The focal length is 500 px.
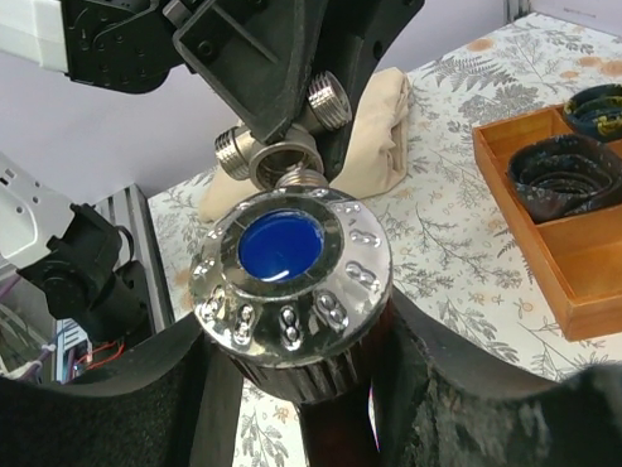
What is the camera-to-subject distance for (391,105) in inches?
24.11

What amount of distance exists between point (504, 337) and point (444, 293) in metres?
0.069

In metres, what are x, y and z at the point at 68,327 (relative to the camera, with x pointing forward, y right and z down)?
(0.586, -0.289, 0.112)

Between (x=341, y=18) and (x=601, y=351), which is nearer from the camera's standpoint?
(x=341, y=18)

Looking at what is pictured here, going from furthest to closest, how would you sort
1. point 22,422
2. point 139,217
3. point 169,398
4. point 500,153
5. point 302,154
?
1. point 139,217
2. point 500,153
3. point 302,154
4. point 169,398
5. point 22,422

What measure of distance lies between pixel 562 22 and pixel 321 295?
0.854m

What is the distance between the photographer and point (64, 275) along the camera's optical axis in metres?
0.446

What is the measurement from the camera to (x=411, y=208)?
1.826 ft

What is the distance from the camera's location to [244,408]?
1.437ft

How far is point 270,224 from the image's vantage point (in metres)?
0.089

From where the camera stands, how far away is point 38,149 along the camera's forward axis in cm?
70.9

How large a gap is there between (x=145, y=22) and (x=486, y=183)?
0.402 metres

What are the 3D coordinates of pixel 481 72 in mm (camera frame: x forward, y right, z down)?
(723, 251, -238)

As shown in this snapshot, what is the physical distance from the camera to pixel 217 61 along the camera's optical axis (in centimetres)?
20.3

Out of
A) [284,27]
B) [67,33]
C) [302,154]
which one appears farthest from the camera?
[67,33]

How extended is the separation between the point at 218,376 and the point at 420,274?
0.410 meters

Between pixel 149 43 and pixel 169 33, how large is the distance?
0.58 inches

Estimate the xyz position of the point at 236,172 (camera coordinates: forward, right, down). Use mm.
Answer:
(183, -28, -23)

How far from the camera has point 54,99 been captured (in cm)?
67.9

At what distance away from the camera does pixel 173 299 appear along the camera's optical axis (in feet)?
1.859

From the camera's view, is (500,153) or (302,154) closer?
(302,154)

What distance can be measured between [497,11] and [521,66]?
21.5 centimetres

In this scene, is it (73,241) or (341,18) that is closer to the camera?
(341,18)
